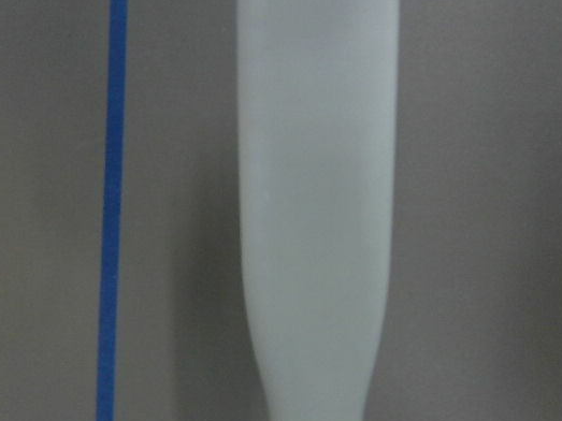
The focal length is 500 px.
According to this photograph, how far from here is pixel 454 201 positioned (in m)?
0.273

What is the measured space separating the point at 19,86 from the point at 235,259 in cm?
15.8

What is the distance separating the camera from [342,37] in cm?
10.6

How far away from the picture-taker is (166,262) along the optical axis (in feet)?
0.906

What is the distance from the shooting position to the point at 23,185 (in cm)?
27.7

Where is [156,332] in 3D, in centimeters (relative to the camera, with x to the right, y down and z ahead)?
(-6.9, 6.8, 27.7)

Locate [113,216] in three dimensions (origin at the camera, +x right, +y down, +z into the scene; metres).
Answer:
(-0.094, 0.003, 0.277)

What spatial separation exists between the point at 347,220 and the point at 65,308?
220 millimetres

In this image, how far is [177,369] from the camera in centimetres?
27.7

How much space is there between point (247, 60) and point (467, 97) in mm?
195

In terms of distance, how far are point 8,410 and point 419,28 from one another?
0.313 m

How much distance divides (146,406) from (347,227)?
0.214 metres

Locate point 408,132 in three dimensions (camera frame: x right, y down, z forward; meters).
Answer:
(0.070, -0.043, 0.273)

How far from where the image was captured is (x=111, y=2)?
10.92 inches

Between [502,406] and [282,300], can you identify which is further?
[502,406]

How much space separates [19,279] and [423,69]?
254 millimetres

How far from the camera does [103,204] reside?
277mm

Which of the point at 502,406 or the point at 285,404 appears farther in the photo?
the point at 502,406

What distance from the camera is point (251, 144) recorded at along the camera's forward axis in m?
0.114

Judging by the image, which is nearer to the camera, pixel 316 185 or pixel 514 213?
pixel 316 185

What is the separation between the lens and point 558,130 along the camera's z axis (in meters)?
0.271
